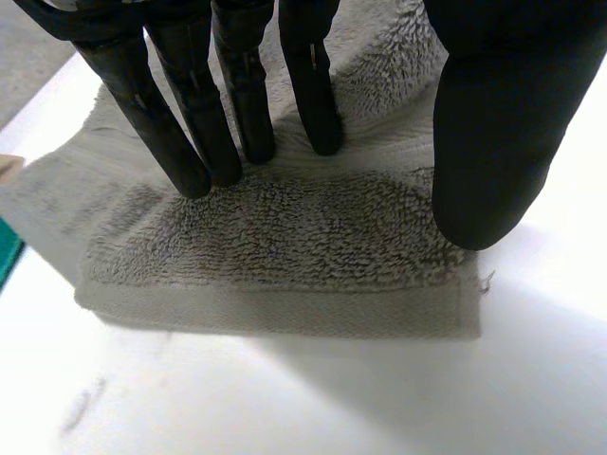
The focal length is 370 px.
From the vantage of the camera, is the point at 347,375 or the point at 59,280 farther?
the point at 59,280

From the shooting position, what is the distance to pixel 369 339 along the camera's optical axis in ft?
0.389

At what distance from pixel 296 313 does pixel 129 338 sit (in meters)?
0.088

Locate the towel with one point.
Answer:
(285,237)

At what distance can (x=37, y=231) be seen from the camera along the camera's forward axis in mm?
258

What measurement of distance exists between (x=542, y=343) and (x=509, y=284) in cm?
1.8

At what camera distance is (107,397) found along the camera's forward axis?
157 millimetres

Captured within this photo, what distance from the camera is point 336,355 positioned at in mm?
121

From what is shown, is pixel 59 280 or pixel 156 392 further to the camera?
pixel 59 280

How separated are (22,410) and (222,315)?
0.120m

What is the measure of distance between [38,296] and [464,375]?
245 millimetres

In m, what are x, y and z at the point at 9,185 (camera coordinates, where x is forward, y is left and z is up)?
(0.311, 0.248, 0.038)

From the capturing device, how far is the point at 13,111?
1.839ft

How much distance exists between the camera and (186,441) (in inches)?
5.10

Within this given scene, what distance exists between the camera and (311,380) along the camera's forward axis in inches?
4.76

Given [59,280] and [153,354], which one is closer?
[153,354]

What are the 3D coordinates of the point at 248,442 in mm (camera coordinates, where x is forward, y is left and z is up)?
(120, 18, -68)

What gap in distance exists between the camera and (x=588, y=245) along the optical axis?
0.106m
